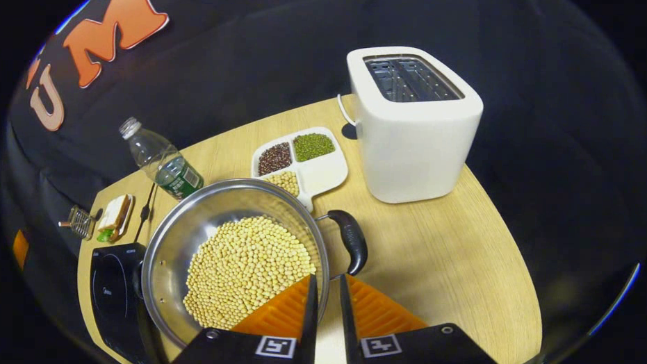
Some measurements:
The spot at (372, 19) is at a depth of 331 millimeters.
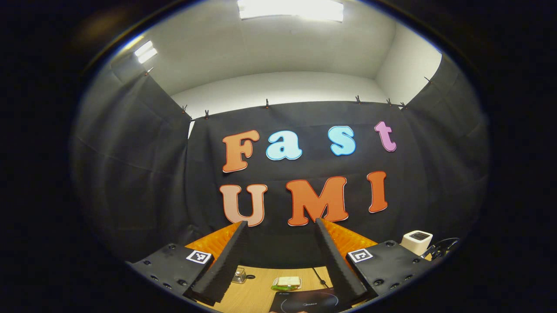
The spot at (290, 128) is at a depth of 880 millimeters.
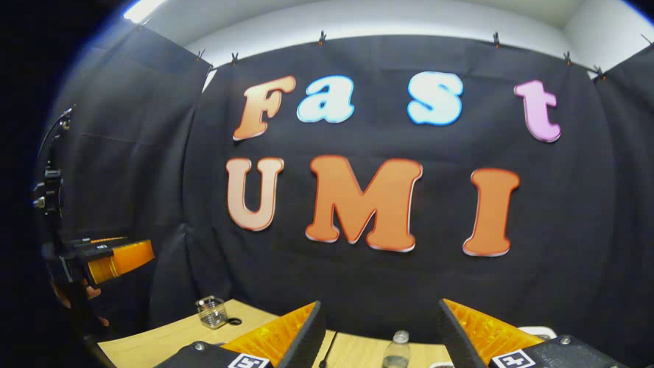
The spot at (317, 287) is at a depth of 638 millimeters.
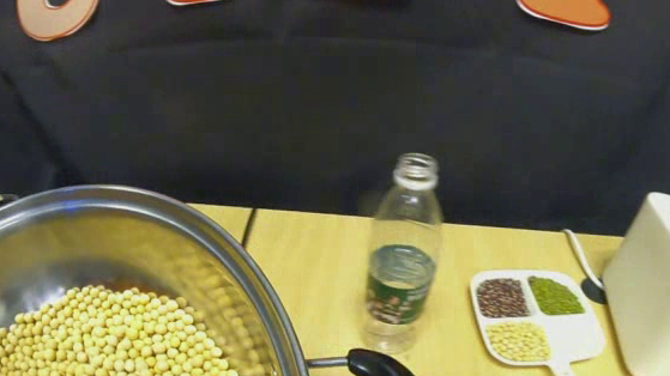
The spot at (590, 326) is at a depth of 287 millimeters.
